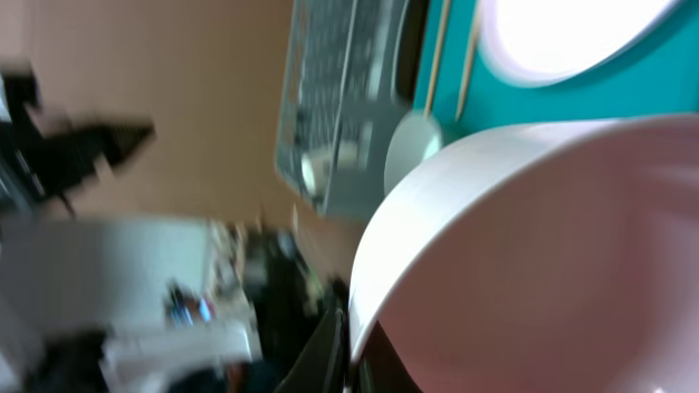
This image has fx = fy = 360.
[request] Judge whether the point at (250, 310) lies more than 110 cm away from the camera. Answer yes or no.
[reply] no
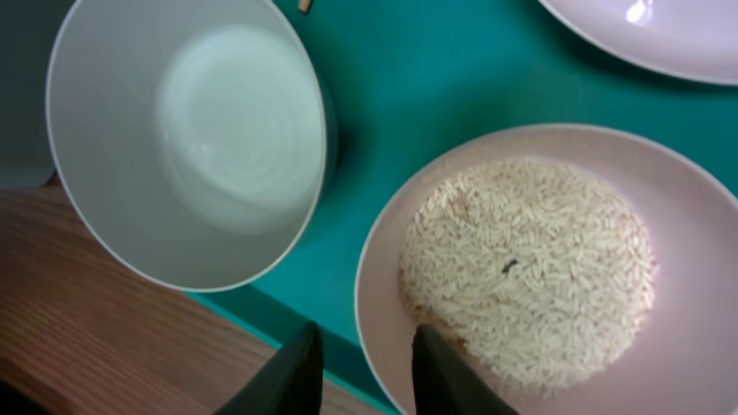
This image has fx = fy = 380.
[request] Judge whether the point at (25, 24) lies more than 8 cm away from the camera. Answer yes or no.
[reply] yes
